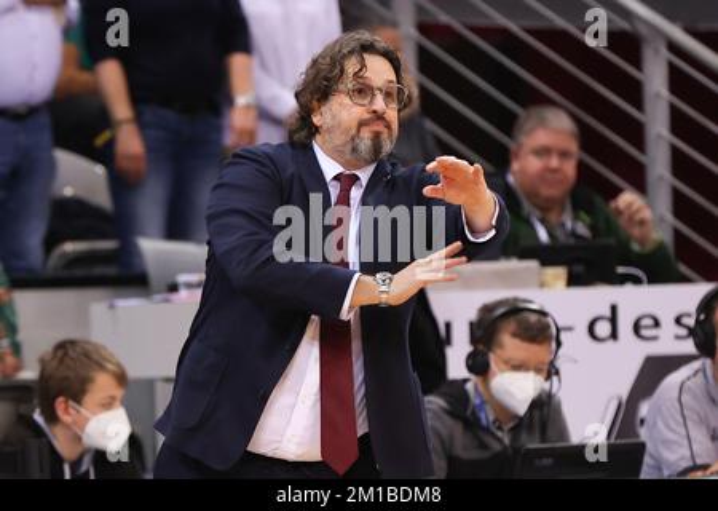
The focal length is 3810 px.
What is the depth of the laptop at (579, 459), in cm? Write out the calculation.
Opposite edges: (516, 459), (643, 459)
Real size: about 37.9 cm
Size in pixels = 643 - 516 = 127 px
Distance from the camera = focal length * real size / size in pixels = 3810 * 37.9 / 127 = 1137.0 cm
